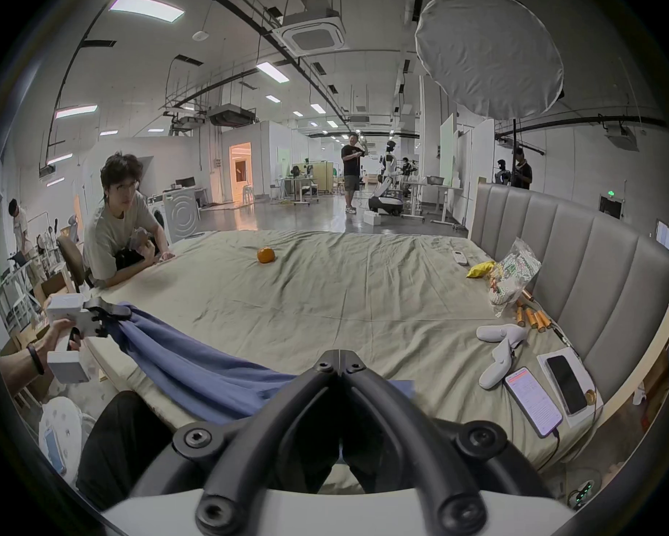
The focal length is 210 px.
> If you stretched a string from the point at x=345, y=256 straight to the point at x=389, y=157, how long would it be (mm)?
3622 millimeters
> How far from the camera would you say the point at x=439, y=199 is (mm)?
4585 millimeters
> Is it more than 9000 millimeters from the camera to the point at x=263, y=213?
no
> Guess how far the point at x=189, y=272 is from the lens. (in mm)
754 millimeters
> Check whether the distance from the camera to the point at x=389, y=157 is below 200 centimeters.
no
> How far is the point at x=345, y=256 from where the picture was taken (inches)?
34.2 inches
